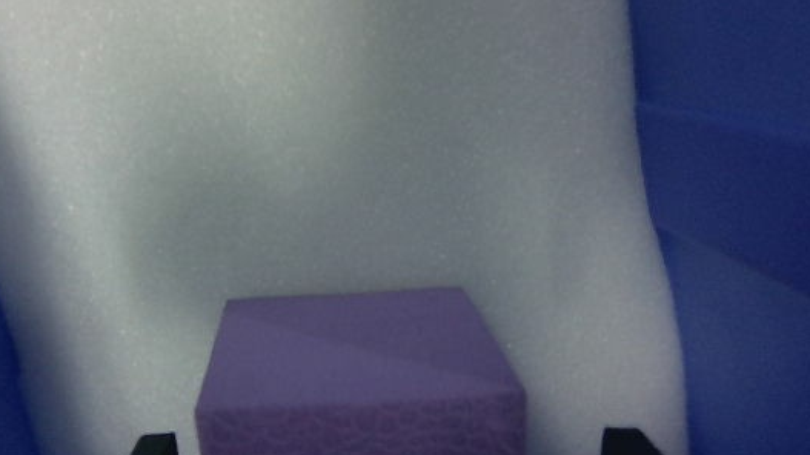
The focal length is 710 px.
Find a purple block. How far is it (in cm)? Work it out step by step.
Pixel: (357, 423)
Opposite edges: (197, 425), (524, 425)
Size in pixels = 524 - 197 = 327 px
True size ≈ 6.2 cm
Distance = focal length * true size / size in pixels = 710 * 6.2 / 327 = 13.5 cm
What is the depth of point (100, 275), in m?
0.182
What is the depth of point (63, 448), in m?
0.189
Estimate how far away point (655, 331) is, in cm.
18.6
